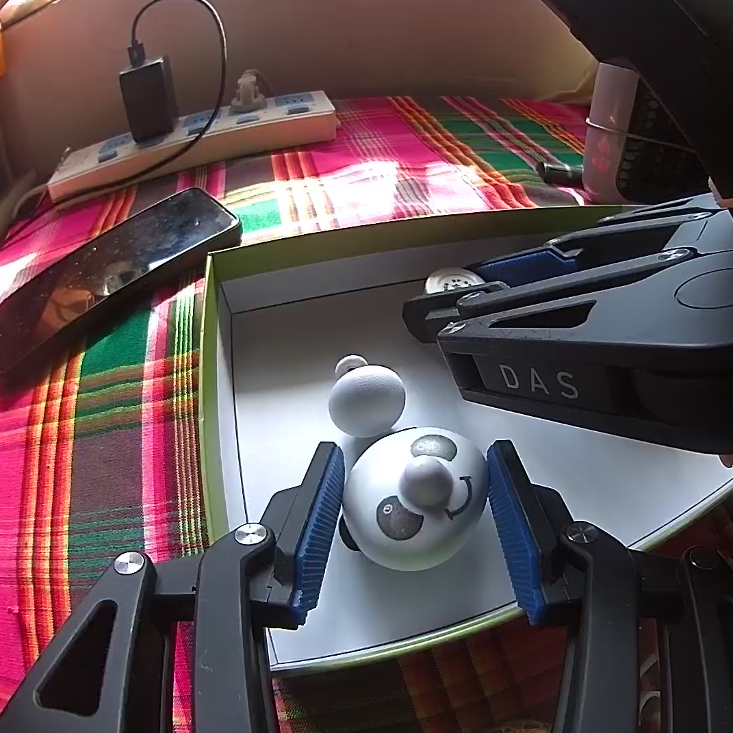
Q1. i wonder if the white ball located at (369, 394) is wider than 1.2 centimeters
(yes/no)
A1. yes

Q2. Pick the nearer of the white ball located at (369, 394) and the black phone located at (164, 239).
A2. the white ball

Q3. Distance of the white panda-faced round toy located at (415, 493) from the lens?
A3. 10.0 centimeters

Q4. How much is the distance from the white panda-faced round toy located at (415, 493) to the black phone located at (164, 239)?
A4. 19.2 centimeters

